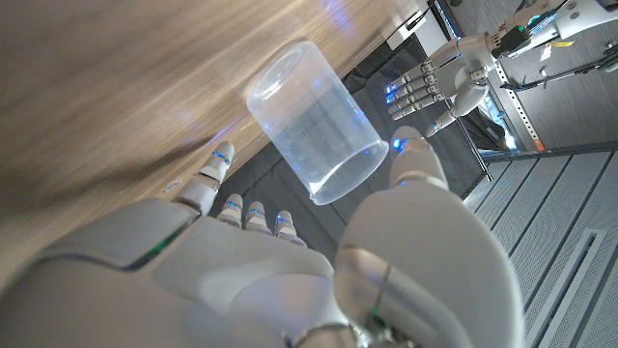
How much farther from the camera is point x=516, y=148 than point x=434, y=110?
Answer:
33.2in
How much farther from the camera is point x=443, y=137 than point x=287, y=203?
Answer:
8.5in
How much farther from the camera is point x=503, y=137 than point x=187, y=142?
Answer:
68.7in
What's the spatial distance between point x=516, y=148 and point x=187, y=142?
Answer:
102.6in
